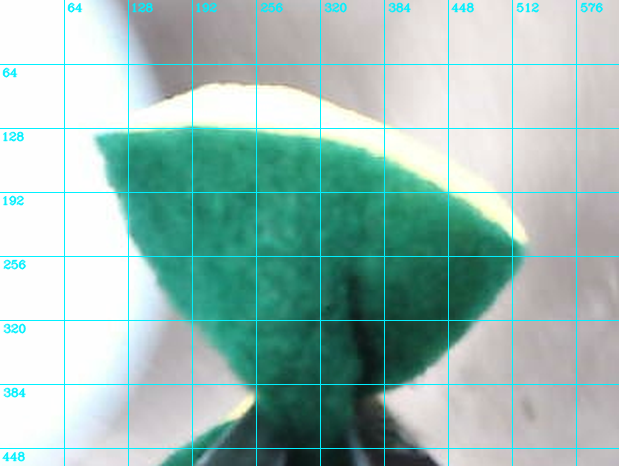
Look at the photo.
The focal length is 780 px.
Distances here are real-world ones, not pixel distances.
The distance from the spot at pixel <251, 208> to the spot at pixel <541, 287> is 20.9cm.
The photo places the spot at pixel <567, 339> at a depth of 29.0cm.
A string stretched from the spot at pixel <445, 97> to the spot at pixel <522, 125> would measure 3.3cm.
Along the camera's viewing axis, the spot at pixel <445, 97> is 32.5cm out.
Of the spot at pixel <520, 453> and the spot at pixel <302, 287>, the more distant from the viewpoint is the spot at pixel <520, 453>.
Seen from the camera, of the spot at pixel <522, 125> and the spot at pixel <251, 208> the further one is the spot at pixel <522, 125>.
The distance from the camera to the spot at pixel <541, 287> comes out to 29.7cm.
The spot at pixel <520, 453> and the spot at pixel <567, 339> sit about 4.5cm from each other.
